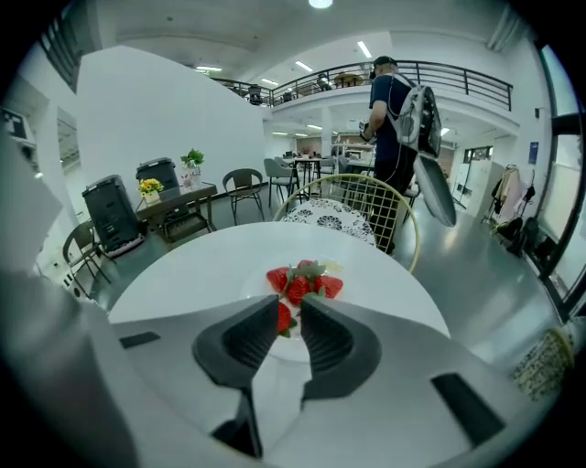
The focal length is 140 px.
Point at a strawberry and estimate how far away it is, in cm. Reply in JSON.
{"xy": [332, 285], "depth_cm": 17.3}
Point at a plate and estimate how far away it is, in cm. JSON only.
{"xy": [291, 348], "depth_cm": 12.9}
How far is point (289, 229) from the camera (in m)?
0.359
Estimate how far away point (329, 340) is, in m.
0.073
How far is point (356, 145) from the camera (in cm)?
352.0
